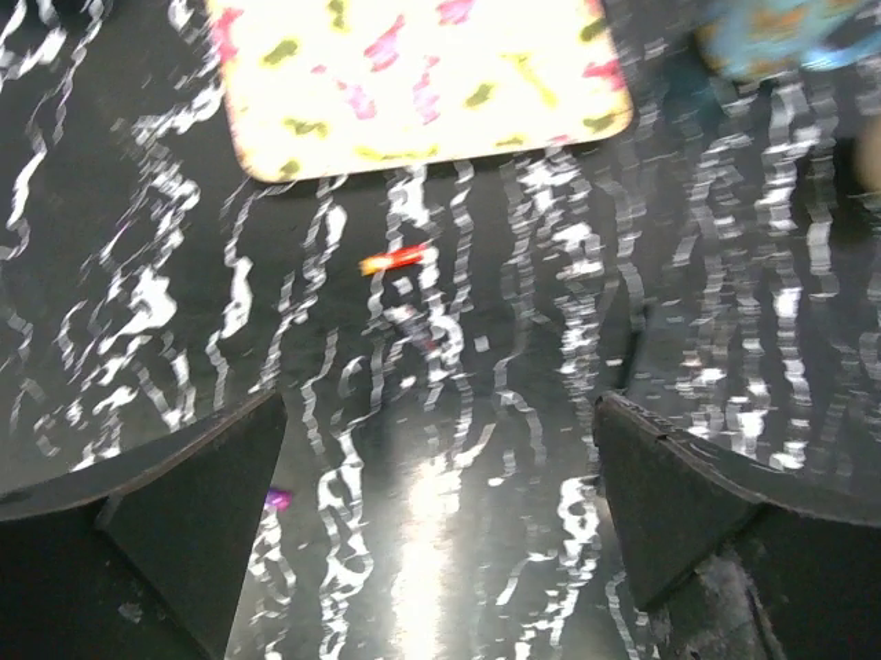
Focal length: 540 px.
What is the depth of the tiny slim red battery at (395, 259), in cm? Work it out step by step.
Actual size: about 4.6 cm
Edge pixels: (361, 268), (424, 252)
Apparent size = sqrt((424 - 361)^2 + (268 - 252)^2) = 65 px
Depth = focal length * actual size / apparent size = 540 * 4.6 / 65 = 38.2 cm
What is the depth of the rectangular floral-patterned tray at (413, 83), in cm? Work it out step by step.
Actual size: about 32.2 cm
Edge pixels: (225, 91), (628, 91)
Apparent size = 628 - 225 = 403 px
Depth = focal length * actual size / apparent size = 540 * 32.2 / 403 = 43.1 cm
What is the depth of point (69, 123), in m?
0.357
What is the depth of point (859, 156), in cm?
48.2
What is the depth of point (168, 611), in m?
0.089
